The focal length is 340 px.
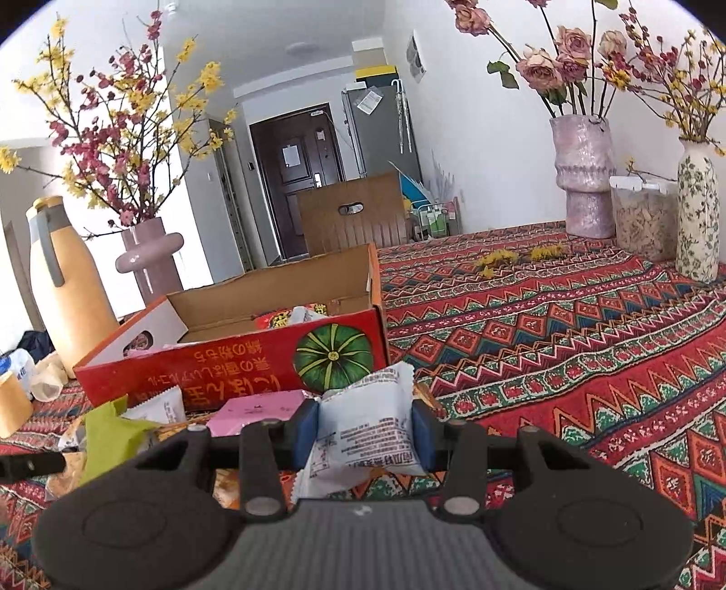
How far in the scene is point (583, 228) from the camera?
52.2cm

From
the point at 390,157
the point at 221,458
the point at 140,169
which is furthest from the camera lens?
the point at 390,157

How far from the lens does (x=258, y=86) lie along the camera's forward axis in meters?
3.397

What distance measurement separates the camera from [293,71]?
333.8 cm

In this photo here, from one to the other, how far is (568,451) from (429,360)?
209 mm

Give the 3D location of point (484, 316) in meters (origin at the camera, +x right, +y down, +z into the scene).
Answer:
(0.123, -0.011, 0.331)

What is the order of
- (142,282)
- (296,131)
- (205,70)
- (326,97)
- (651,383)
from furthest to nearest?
1. (296,131)
2. (326,97)
3. (142,282)
4. (205,70)
5. (651,383)

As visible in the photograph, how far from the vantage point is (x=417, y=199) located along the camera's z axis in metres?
2.237

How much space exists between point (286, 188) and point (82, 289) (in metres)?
4.537

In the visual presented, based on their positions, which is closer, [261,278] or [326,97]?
[261,278]

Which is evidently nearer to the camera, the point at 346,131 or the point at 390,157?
the point at 390,157

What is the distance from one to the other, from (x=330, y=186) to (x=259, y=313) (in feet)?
2.861

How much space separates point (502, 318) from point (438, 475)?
0.198m

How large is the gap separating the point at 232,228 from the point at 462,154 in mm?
2610

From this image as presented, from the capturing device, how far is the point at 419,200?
222.6 cm

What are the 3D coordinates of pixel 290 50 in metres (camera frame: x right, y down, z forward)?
(-0.829, -3.114, 2.775)

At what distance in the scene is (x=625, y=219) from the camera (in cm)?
39.6

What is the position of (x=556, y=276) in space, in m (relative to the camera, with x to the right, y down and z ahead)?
(0.251, -0.067, 0.387)

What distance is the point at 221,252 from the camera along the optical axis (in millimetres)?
2992

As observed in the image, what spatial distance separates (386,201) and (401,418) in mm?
1161

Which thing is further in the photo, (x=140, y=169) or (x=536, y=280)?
(x=140, y=169)

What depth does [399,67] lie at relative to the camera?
2342 mm

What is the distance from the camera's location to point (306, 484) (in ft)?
0.373
